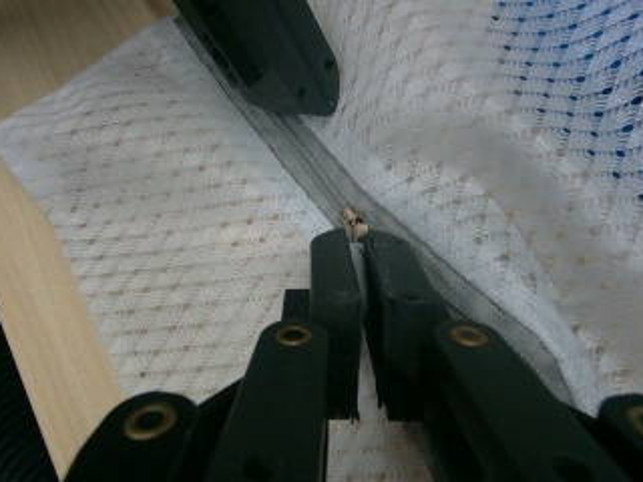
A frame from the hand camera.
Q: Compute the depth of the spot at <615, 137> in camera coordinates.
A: The spot at <615, 137> sits about 0.109m away.
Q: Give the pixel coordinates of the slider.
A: <352, 223>
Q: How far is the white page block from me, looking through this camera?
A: No white page block in view, so I can't say.
